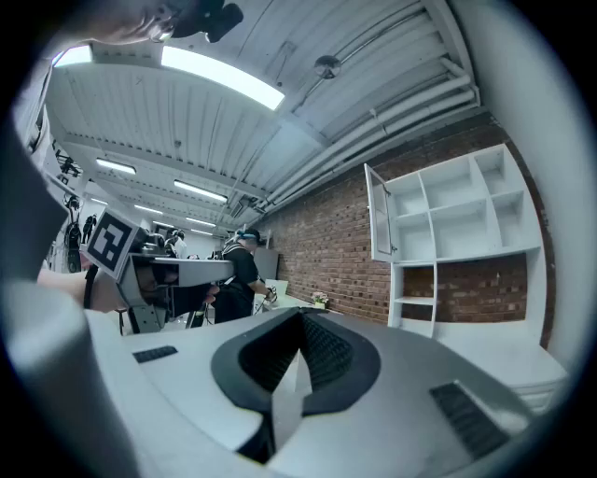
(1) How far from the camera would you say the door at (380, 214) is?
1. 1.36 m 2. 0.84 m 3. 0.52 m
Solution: 2
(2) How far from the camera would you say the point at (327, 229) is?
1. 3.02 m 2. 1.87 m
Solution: 2
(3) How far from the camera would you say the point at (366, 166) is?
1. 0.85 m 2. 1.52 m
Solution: 1
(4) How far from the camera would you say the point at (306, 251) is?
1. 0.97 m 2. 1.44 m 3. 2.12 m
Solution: 3
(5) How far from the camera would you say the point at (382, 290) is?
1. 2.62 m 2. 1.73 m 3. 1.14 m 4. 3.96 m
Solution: 3
